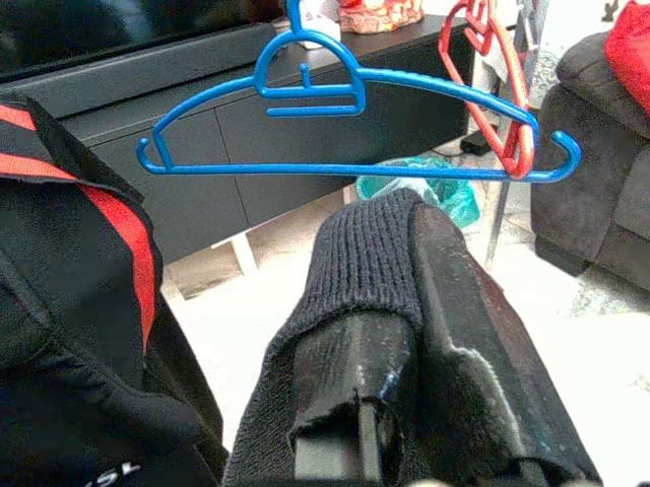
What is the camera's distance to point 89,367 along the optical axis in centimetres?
22.8

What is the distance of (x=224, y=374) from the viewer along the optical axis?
932mm

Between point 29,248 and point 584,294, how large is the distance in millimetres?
1123

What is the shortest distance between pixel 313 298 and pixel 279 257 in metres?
1.168

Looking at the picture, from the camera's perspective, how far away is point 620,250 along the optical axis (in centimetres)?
88.4

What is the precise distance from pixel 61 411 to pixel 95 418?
22mm

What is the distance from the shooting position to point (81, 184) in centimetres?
22.9

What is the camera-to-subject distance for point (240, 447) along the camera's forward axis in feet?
0.267

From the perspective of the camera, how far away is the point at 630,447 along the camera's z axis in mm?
725

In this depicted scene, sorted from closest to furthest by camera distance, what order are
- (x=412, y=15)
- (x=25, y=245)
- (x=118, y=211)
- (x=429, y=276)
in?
(x=429, y=276)
(x=25, y=245)
(x=118, y=211)
(x=412, y=15)

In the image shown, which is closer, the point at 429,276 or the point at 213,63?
the point at 429,276

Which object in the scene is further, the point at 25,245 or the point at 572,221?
the point at 572,221

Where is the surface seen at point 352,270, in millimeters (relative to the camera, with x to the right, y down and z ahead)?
(4, 5, 66)

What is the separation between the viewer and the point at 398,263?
0.221 ft

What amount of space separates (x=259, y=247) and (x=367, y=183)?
1.395ft

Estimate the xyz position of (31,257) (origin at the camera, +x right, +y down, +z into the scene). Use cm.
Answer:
(-15.2, 1.0, 21.0)

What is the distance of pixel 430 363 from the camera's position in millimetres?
58

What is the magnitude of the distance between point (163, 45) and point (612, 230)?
1078 mm

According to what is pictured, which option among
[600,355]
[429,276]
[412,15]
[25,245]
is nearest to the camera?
[429,276]

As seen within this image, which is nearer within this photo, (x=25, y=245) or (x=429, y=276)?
(x=429, y=276)

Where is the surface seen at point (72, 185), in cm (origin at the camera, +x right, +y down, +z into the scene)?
(-15.0, -3.1, 24.0)

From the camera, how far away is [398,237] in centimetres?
7.3

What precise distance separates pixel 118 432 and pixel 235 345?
2.467 feet
